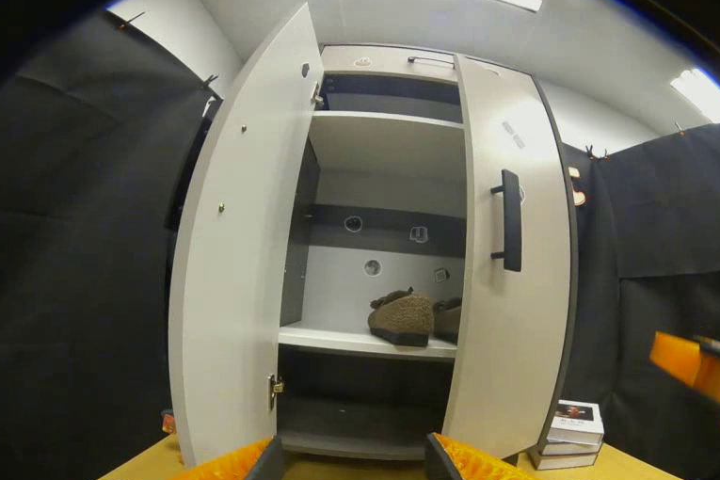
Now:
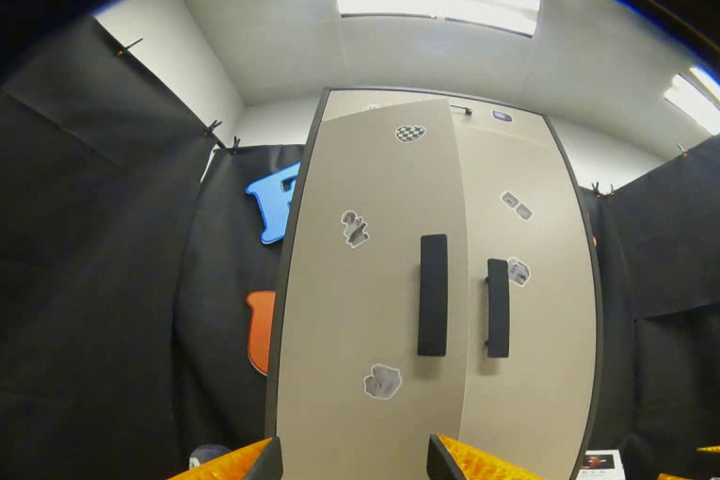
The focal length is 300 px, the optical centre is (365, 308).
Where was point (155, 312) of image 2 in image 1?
[148, 254]
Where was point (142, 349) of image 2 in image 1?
[135, 290]
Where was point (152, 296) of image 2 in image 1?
[145, 239]
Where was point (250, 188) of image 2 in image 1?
hidden
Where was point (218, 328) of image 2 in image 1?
hidden
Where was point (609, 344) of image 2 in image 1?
[594, 301]
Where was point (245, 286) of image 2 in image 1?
hidden
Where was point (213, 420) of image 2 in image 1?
hidden
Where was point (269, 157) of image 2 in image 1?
hidden
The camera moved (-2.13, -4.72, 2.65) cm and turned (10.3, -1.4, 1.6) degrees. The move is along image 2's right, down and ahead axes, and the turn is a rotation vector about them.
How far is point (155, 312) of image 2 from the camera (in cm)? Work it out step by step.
Match in image 1: (148, 254)
Lens distortion: too large to triangulate
Depth by eye ≈ 75.7 cm
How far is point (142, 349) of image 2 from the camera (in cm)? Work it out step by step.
Match in image 1: (135, 290)
Lens distortion: too large to triangulate
Depth by eye ≈ 69.3 cm
